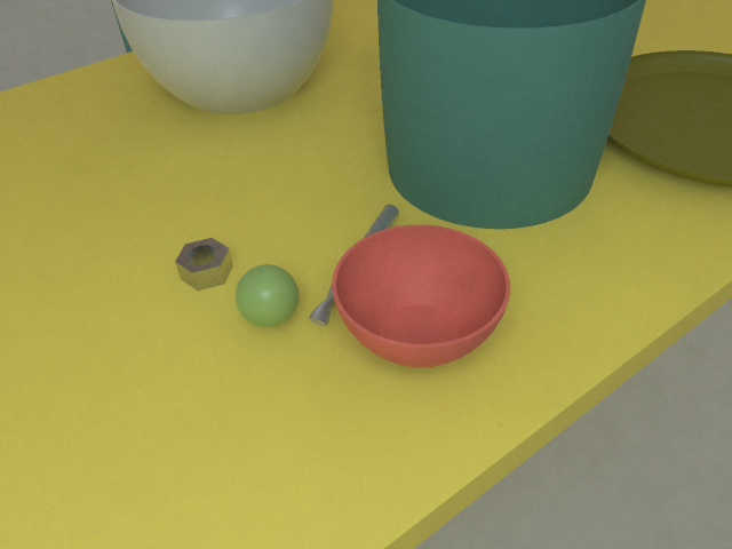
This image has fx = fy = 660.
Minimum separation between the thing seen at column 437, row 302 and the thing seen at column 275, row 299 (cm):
3
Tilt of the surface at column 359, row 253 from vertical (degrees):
11
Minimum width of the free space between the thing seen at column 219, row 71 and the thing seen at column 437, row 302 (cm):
23
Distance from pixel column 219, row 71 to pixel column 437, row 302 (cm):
29
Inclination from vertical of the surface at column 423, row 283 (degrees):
39
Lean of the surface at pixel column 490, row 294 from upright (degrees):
26
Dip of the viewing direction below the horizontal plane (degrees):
43
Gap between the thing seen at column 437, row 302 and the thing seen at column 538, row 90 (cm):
6
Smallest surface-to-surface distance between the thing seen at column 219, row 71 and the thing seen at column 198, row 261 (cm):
17
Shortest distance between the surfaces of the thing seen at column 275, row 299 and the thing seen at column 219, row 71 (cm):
22
